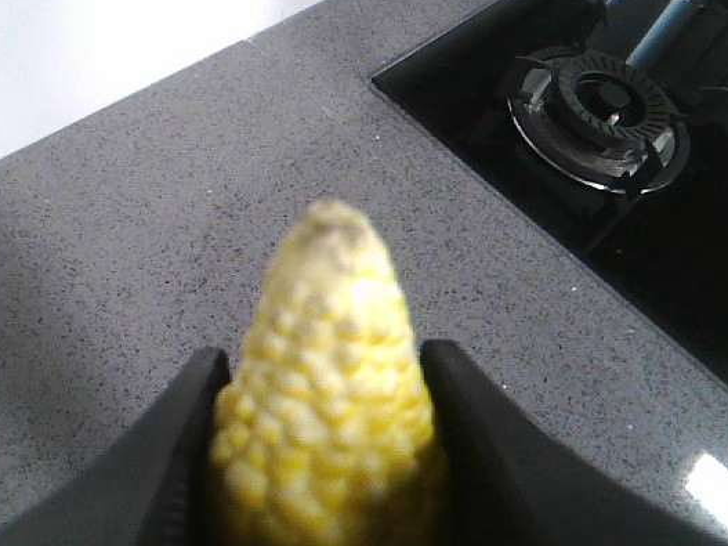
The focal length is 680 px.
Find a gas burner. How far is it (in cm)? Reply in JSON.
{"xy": [589, 112], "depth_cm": 60.0}
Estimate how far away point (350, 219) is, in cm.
10.2
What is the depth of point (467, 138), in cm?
59.9
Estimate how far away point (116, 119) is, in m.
0.54
